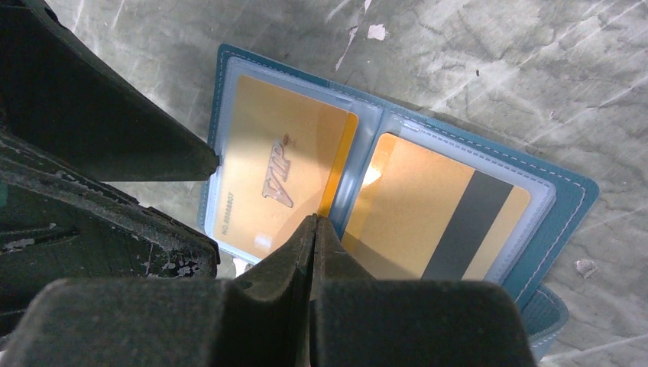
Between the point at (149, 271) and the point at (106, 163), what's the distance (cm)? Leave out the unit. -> 7.7
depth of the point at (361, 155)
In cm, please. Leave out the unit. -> 13.3
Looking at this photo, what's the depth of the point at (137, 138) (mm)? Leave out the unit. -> 138
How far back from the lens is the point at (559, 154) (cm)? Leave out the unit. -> 10.9
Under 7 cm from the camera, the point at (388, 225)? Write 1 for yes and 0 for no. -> 0
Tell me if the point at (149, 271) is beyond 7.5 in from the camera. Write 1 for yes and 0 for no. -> 0
